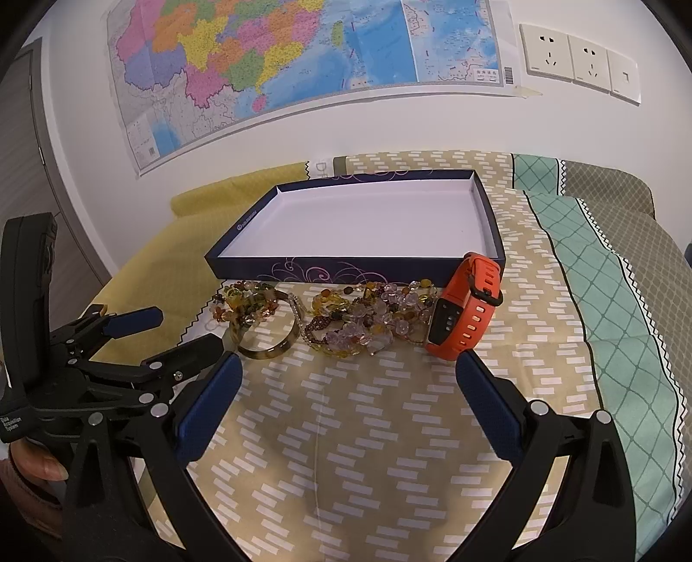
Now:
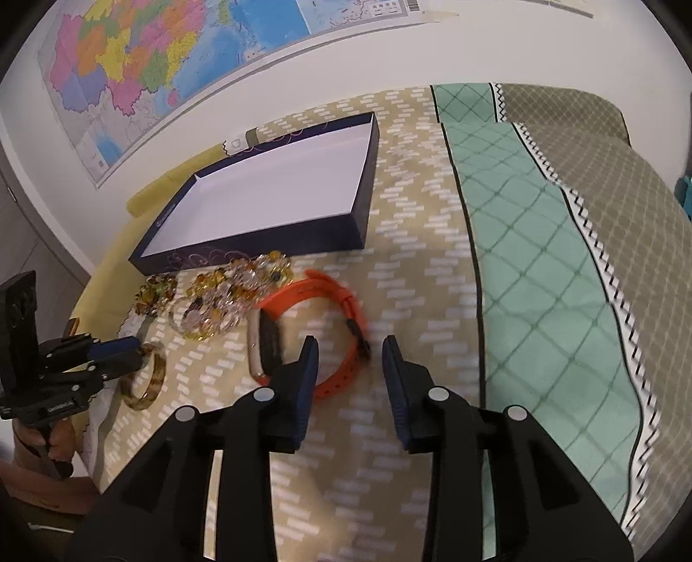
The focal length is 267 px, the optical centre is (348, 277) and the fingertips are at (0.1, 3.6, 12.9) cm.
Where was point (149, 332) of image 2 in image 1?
[245, 340]
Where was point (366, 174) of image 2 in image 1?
[493, 228]
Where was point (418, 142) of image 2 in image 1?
[510, 205]
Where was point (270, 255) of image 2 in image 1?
[421, 282]
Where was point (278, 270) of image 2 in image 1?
[431, 298]
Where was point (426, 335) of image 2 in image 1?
[560, 352]
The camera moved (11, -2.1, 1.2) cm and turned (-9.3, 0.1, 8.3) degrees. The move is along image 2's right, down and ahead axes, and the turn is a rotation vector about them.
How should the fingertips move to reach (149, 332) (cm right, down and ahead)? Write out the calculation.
Same point in image 1: (245, 340)
Lens distortion: too large to triangulate
Depth by eye ≈ 20.1 cm
Right of the camera ≈ -19.3 cm
Down from the camera ≈ 5.3 cm
Offset = (right, down, depth) - fingertips = (-19.3, 5.3, 20.1) - (0.1, 3.6, 12.9) = (-19.4, 1.7, 7.2) cm
Between the fingers? no
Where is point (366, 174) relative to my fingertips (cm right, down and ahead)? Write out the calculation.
Same point in image 1: (493, 228)
Lens distortion: too large to triangulate
Depth by eye ≈ 19.5 cm
Right of the camera ≈ 1.4 cm
Down from the camera ≈ -8.0 cm
Offset = (right, down, depth) - fingertips = (1.4, -8.0, 19.5) - (0.1, 3.6, 12.9) = (1.3, -11.6, 6.6) cm
Between the fingers? no
